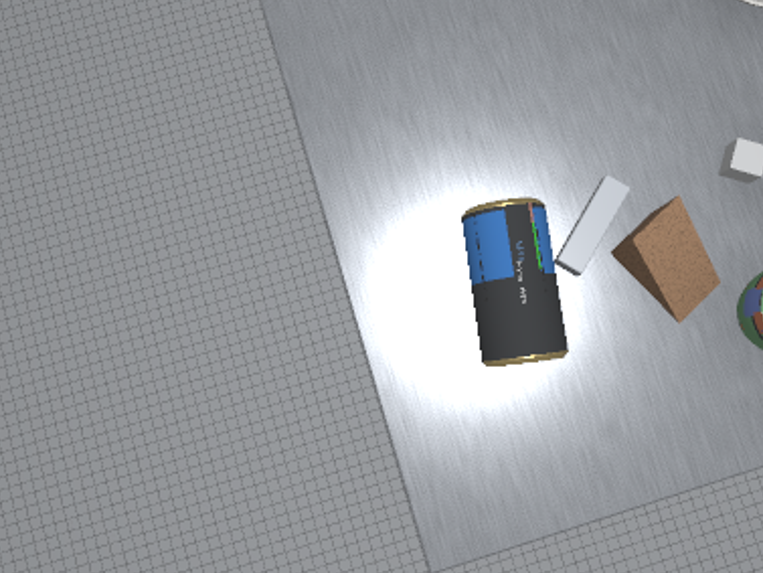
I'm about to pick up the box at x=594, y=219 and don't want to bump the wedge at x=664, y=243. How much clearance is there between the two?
About 1.4 cm
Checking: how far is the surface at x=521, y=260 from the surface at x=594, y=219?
About 8.5 cm
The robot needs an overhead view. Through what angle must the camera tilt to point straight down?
About 6°
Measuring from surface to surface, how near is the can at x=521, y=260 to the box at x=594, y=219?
About 0.6 cm
